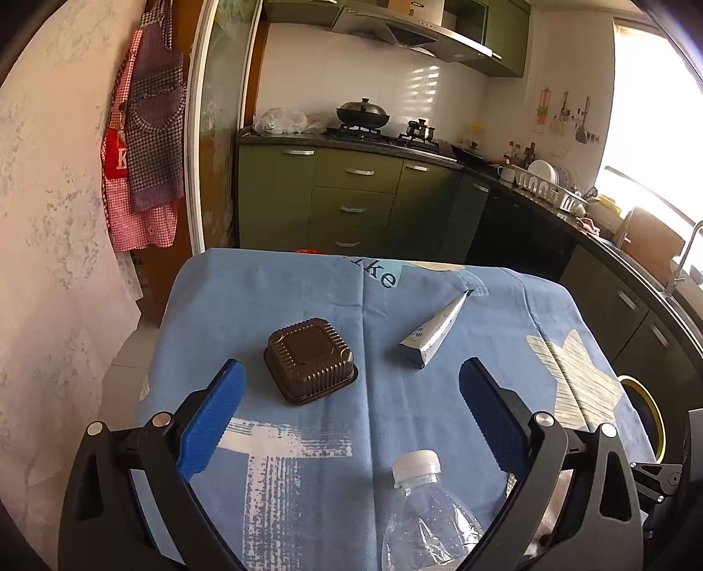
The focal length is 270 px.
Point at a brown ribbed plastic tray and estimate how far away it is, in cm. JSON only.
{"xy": [310, 358], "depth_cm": 20.8}
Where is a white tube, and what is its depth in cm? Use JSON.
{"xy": [432, 331], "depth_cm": 26.2}
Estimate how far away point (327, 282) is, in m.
0.321
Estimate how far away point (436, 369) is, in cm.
25.4
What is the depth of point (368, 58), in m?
1.332
